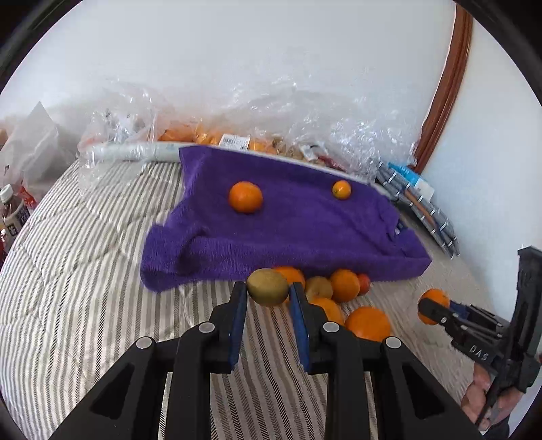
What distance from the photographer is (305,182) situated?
0.34 metres

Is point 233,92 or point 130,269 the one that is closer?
point 130,269

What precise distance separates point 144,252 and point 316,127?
427 millimetres

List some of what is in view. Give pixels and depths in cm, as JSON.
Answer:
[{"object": "brown kiwi", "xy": [267, 287], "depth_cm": 11.7}, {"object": "purple towel", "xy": [288, 226], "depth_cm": 25.1}, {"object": "small red fruit", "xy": [364, 284], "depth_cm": 19.4}]

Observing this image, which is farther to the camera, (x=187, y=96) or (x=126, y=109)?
(x=187, y=96)

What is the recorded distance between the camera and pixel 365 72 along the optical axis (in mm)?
374

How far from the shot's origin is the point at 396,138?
0.34 metres

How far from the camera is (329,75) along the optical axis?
375 millimetres

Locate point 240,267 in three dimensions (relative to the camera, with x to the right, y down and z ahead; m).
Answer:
(-0.023, 0.027, 0.170)

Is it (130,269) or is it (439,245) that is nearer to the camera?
(130,269)

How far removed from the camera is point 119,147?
0.23 m

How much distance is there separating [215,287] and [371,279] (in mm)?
170

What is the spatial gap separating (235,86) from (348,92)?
284 millimetres

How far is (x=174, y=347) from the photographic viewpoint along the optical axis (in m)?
0.07

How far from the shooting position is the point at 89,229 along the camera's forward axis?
16.5 centimetres

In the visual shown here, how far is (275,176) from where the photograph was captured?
1.069 ft

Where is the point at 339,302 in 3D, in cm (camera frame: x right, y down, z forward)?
(6.9, 6.5, 18.5)

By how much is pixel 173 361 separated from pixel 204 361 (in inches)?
0.54
